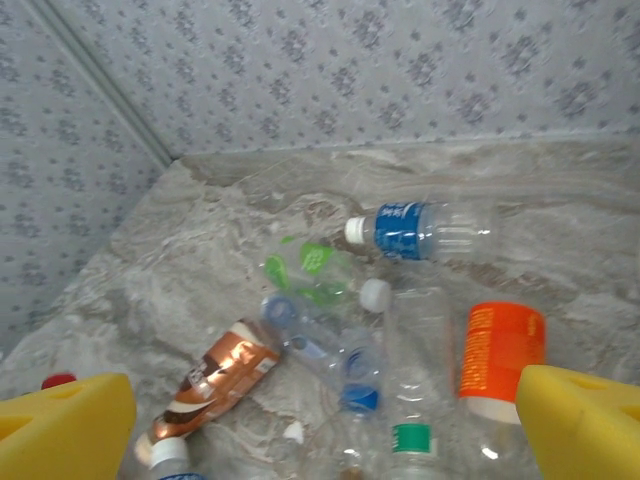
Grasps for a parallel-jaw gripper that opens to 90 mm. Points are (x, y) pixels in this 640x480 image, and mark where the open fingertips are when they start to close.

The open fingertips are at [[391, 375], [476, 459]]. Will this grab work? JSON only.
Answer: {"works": false, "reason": "misses"}

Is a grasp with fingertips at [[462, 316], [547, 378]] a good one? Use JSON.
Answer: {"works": true}

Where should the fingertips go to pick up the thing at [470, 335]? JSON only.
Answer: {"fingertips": [[451, 360], [562, 378]]}

